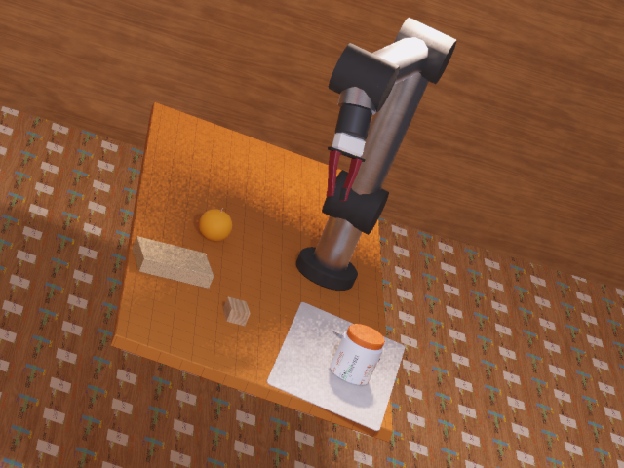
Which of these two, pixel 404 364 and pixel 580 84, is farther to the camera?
pixel 580 84

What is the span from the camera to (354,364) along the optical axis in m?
5.02

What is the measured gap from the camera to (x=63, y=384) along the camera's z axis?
19.988 feet

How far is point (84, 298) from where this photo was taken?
6570 millimetres

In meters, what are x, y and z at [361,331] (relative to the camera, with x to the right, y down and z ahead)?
(0.103, 0.205, 5.042)

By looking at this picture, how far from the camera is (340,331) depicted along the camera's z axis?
5.27m

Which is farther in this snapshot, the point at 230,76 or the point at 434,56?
the point at 230,76

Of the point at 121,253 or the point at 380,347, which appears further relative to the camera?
the point at 121,253

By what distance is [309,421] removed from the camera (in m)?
6.43

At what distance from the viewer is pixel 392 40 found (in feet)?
25.11

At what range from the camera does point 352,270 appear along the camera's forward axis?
550.3 centimetres

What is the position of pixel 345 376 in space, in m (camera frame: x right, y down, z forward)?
(0.070, 0.298, 5.036)

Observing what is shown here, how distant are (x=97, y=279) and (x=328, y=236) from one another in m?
1.42

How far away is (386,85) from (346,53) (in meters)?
0.11

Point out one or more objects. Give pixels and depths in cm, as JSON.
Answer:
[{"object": "jar", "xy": [357, 355], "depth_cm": 501.5}]

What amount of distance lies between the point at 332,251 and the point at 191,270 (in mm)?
407

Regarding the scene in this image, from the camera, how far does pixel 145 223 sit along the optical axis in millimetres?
5386

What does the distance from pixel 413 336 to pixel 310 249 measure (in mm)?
1710
